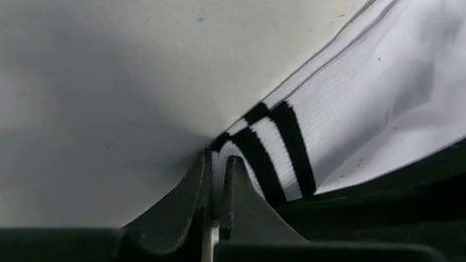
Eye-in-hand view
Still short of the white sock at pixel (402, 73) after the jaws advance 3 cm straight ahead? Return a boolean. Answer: true
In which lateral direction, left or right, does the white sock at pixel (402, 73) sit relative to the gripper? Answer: Looks like right.
